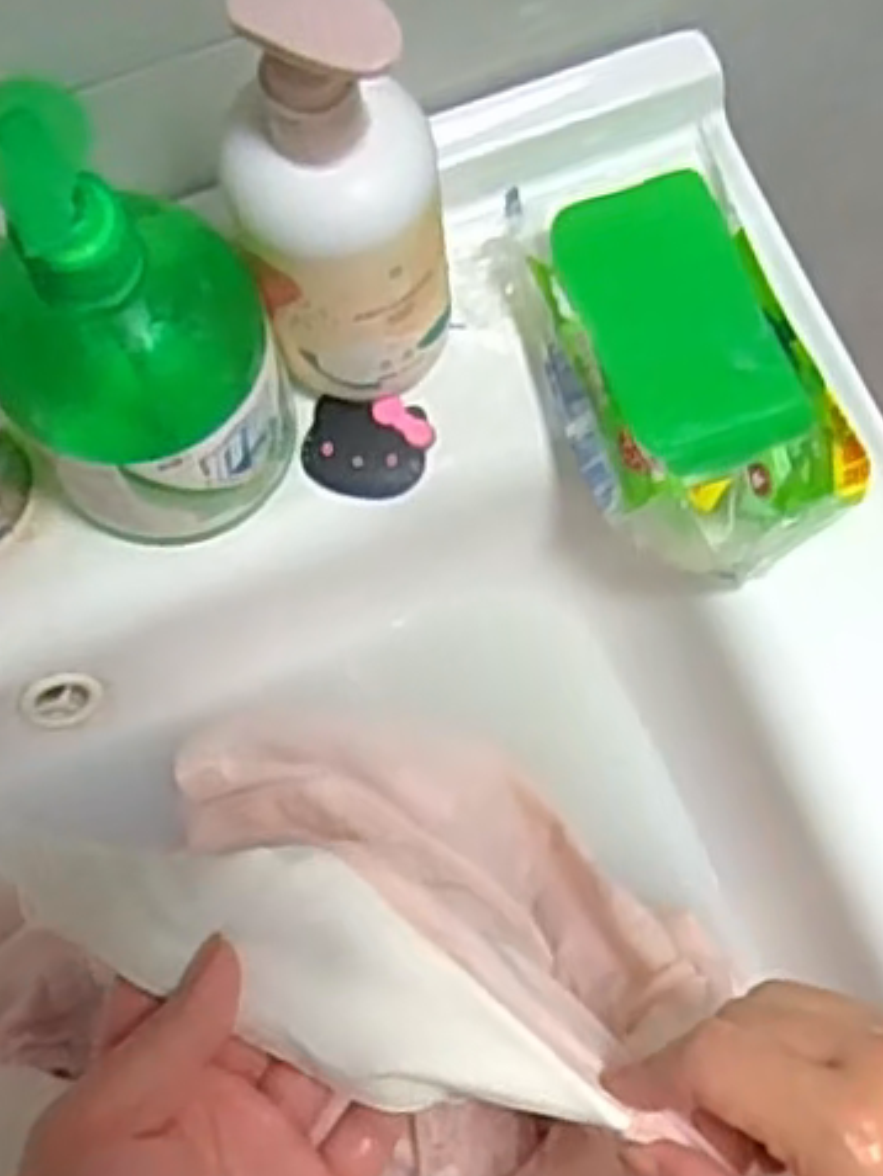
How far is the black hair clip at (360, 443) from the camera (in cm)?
48.9
